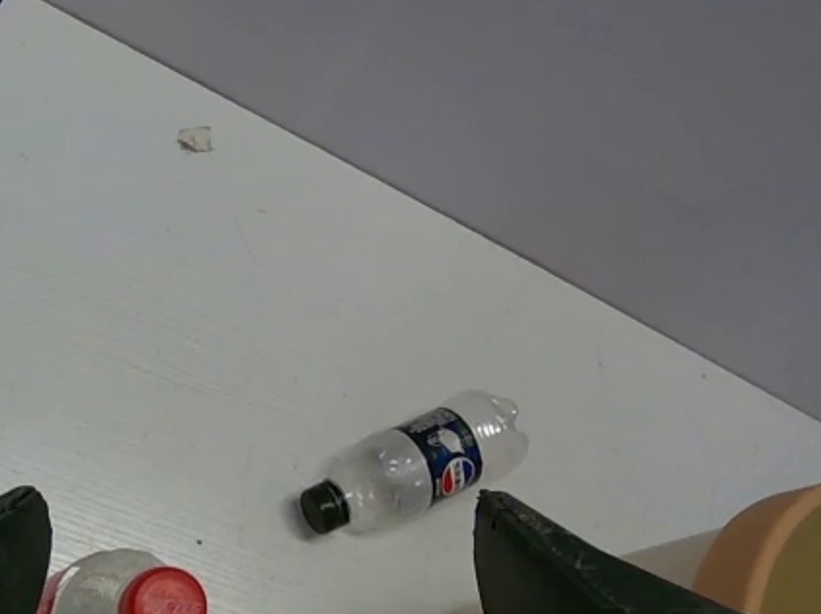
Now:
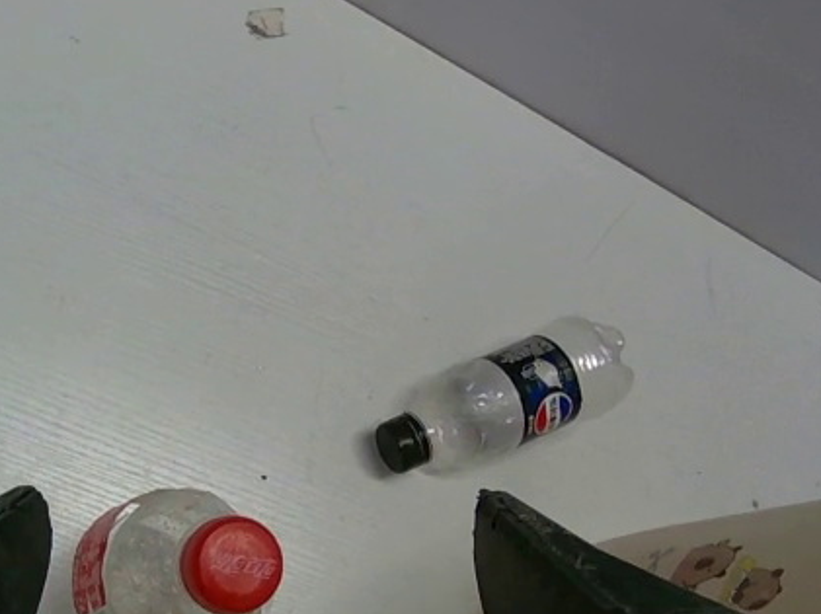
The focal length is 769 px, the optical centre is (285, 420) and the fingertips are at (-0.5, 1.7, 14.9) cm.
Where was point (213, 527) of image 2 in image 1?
[146, 576]
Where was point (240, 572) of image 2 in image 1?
[170, 613]
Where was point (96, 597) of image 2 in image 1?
out of view
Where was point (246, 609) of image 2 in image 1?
out of view
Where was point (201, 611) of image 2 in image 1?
out of view
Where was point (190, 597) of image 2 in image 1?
out of view
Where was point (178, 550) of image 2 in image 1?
[116, 599]
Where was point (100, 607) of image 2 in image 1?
out of view
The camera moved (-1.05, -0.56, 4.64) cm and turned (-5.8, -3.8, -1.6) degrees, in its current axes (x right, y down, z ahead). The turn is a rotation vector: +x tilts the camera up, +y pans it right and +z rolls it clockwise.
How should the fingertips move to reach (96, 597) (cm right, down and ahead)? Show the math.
Match in image 1: out of view, so can't triangulate
Depth ≈ 27.8 cm
Right of the camera = (x - centre x) * depth / focal length = (96 - 285) * 27.8 / 769 = -6.8 cm
Down from the camera = (y - centre y) * depth / focal length = (597 - 420) * 27.8 / 769 = 6.4 cm
Offset = (right, down, depth) - fingertips = (-6.8, 6.4, 27.8) - (-0.5, 1.7, 14.9) = (-6.3, 4.7, 12.9) cm
Would the fingertips close on that exact spot? no
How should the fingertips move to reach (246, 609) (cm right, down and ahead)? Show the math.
Match in image 1: out of view, so can't triangulate
Depth ≈ 23.0 cm
Right of the camera = (x - centre x) * depth / focal length = (246 - 285) * 23.0 / 769 = -1.2 cm
Down from the camera = (y - centre y) * depth / focal length = (609 - 420) * 23.0 / 769 = 5.7 cm
Offset = (right, down, depth) - fingertips = (-1.2, 5.7, 23.0) - (-0.5, 1.7, 14.9) = (-0.7, 4.0, 8.1) cm
Would the fingertips close on that exact spot? no
